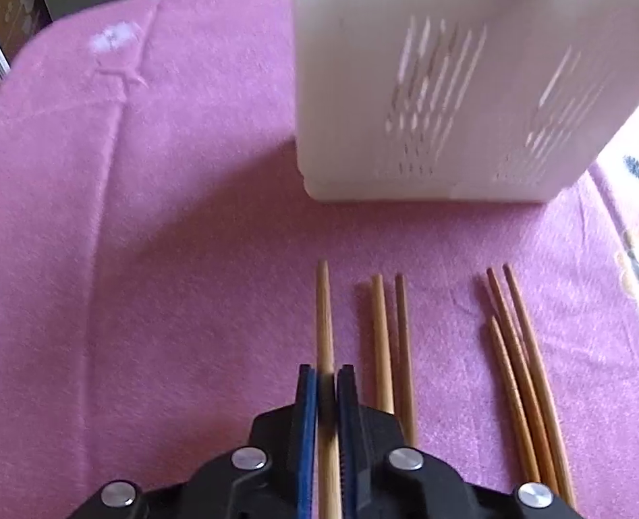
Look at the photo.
| the surface at [87, 316] depth (from camera) | 15.7 cm |
| the surface at [272, 508] depth (from camera) | 6.9 cm |
| the surface at [630, 405] depth (from camera) | 14.5 cm |
| the surface at [232, 429] depth (from camera) | 14.0 cm |
| the surface at [115, 338] depth (from camera) | 15.3 cm |
| the surface at [239, 434] depth (from camera) | 14.0 cm |
| depth of the surface at [277, 374] | 15.0 cm |
| straight-line distance the surface at [87, 316] to the surface at [277, 374] | 8.6 cm |
